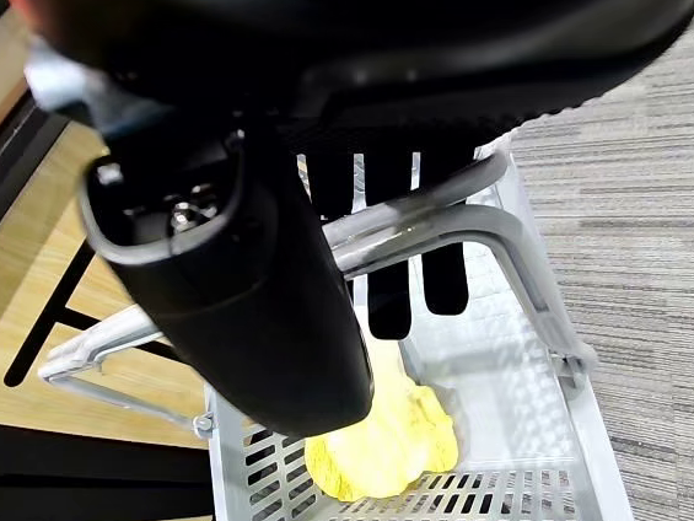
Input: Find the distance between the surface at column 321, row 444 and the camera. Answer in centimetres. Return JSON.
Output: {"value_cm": 35}
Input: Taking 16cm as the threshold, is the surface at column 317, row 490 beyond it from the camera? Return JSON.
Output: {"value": true}
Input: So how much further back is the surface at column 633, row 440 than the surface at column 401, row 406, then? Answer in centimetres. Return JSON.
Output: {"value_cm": 12}
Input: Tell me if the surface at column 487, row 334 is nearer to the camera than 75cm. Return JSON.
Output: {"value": true}
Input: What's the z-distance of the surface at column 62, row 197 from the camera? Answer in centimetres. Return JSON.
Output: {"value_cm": 38}
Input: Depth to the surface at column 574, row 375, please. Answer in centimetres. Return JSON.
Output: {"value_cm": 17}
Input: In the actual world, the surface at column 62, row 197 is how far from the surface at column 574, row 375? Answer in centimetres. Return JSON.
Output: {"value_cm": 46}
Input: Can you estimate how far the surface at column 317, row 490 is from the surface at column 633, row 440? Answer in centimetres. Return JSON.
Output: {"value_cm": 44}
